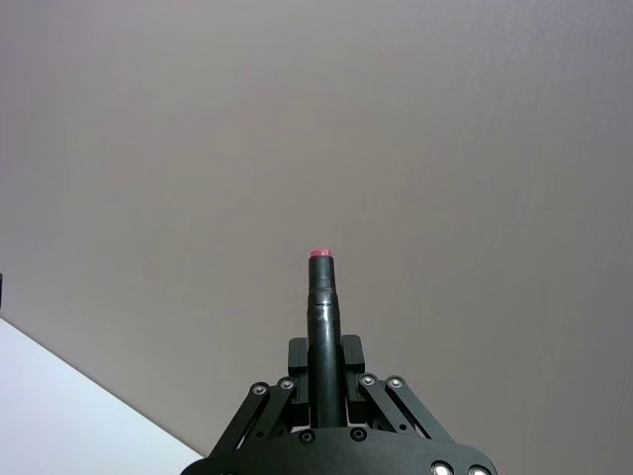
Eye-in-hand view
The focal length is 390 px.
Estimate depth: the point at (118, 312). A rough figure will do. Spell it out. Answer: Forty-three centimetres.
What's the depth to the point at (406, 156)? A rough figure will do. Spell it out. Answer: Twenty-nine centimetres.
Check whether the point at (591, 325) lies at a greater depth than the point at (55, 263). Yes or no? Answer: No.
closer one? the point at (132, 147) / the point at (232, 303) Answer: The point at (232, 303).
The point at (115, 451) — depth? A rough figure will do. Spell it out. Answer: Thirty-four centimetres.
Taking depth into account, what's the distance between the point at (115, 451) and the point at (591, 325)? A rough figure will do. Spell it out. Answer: Thirty-nine centimetres.
